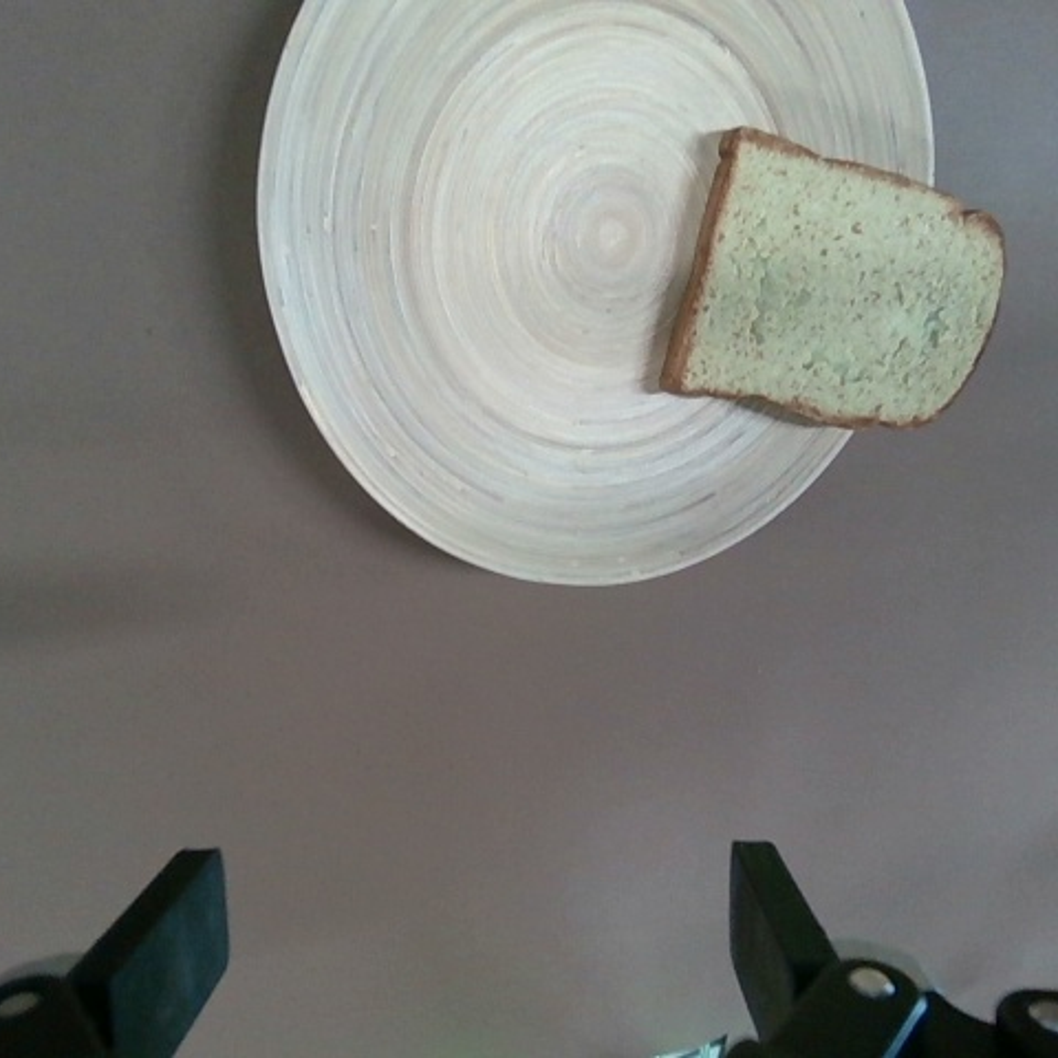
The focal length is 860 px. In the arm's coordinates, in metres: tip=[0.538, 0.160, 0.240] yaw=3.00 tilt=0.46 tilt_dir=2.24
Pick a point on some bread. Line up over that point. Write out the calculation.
Bread: at (845, 281)
Spot straight below the gripper: (322, 478)
Error right in the picture ≈ 0.235 m
Error up in the picture ≈ 0.077 m
Picture right, in the arm's axes = (cos(yaw), sin(yaw)) = (cos(3.00), sin(3.00)) = (-0.990, 0.141)
Picture up, in the arm's axes = (-sin(yaw), cos(yaw)) = (-0.141, -0.990)
Move = error right * picture right + error up * picture up = 0.235 * (-0.990, 0.141) + 0.077 * (-0.141, -0.990) = (-0.244, -0.043) m
New position = tip + move = (0.538, 0.160) + (-0.244, -0.043) = (0.294, 0.117) m
Length of the move = sqrt((-0.244)^2 + (-0.043)^2) = 0.248 m
Already lined up (within 0.02 m)? 0.248 >= 0.02, so no
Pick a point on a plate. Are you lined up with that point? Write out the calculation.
Plate: at (488, 175)
Spot straight below the gripper: (322, 478)
Error right in the picture ≈ 0.080 m
Error up in the picture ≈ 0.124 m
Picture right, in the arm's axes = (cos(yaw), sin(yaw)) = (cos(3.00), sin(3.00)) = (-0.990, 0.141)
Picture up, in the arm's axes = (-sin(yaw), cos(yaw)) = (-0.141, -0.990)
Move = error right * picture right + error up * picture up = 0.080 * (-0.990, 0.141) + 0.124 * (-0.141, -0.990) = (-0.097, -0.111) m
New position = tip + move = (0.538, 0.160) + (-0.097, -0.111) = (0.441, 0.049) m
Length of the move = sqrt((-0.097)^2 + (-0.111)^2) = 0.147 m
Lined up (within 0.02 m)? 0.147 >= 0.02, so no
